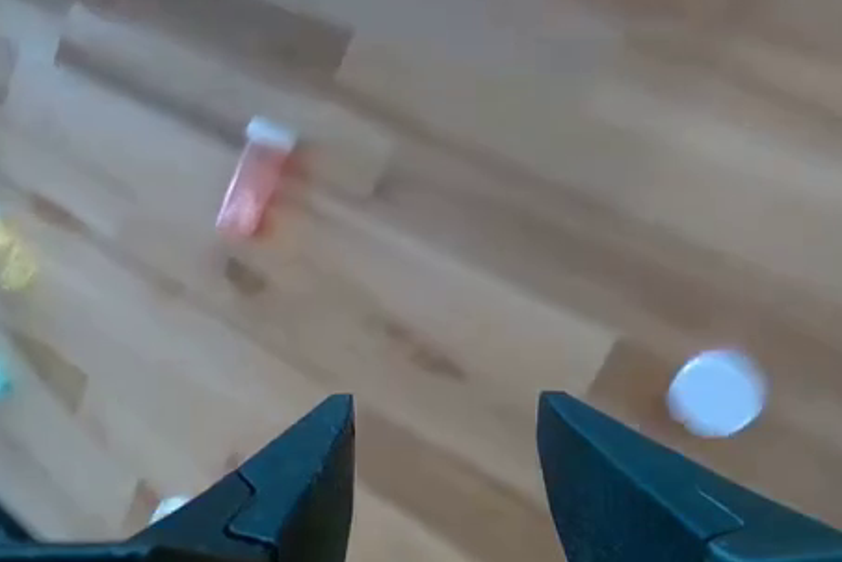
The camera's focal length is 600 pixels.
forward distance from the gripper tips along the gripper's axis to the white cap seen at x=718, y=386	8.3 cm
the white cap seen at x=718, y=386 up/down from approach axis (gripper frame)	3.7 cm down
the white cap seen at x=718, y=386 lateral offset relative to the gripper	9.6 cm to the right
